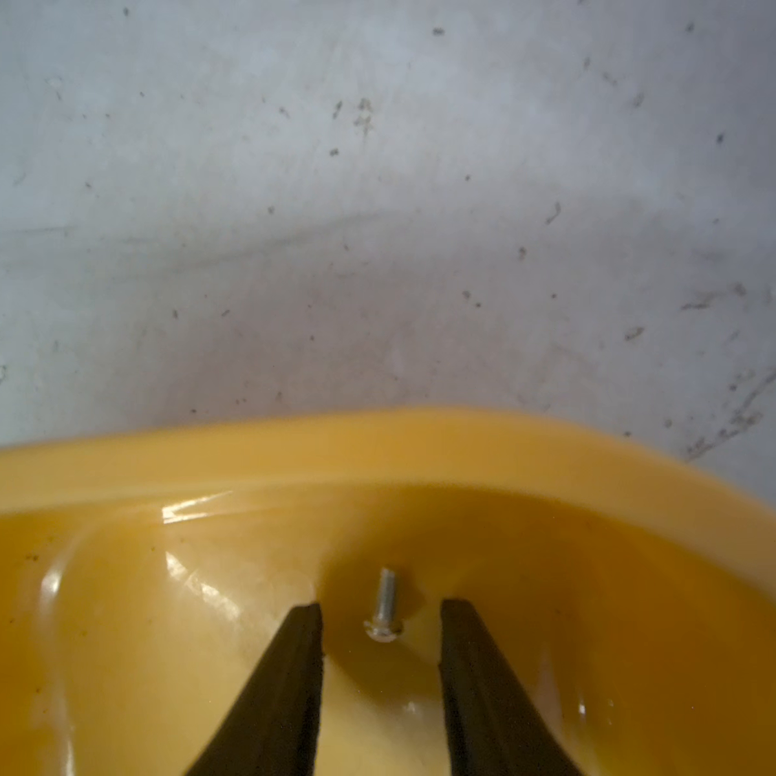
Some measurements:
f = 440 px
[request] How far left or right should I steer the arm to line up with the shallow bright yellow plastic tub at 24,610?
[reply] 3.5 inches left.
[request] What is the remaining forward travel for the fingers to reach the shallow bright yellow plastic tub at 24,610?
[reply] Roughly 0.4 inches.
